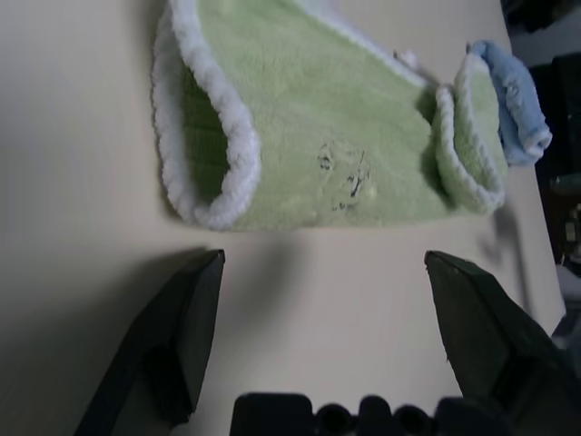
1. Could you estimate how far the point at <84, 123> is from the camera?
10.6 centimeters
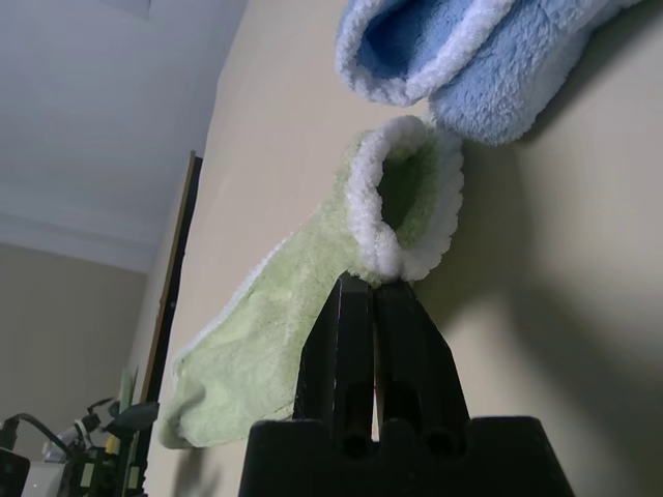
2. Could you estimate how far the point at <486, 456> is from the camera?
5.9 centimeters
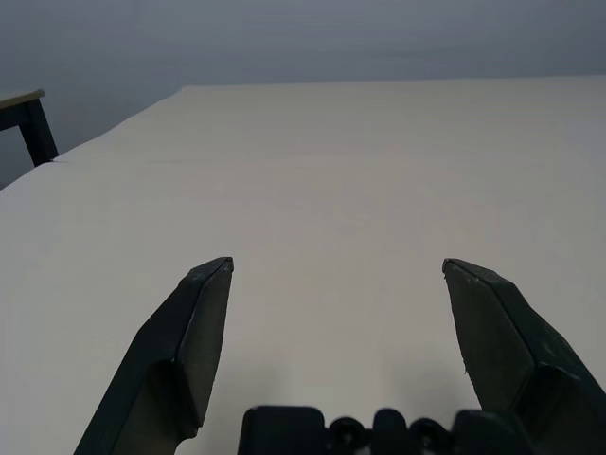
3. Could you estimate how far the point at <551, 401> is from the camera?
7.0 centimeters
